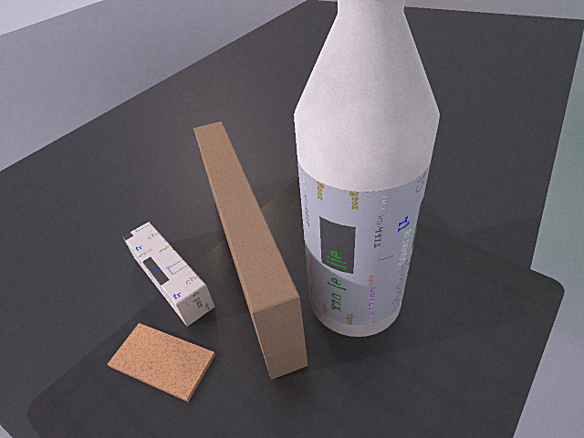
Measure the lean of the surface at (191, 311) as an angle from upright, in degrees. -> about 0 degrees
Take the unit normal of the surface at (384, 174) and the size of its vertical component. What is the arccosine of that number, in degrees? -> about 90 degrees
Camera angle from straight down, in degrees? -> about 47 degrees
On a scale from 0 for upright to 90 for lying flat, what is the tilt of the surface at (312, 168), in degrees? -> about 0 degrees
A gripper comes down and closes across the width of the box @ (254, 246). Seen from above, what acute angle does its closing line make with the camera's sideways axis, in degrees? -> about 15 degrees
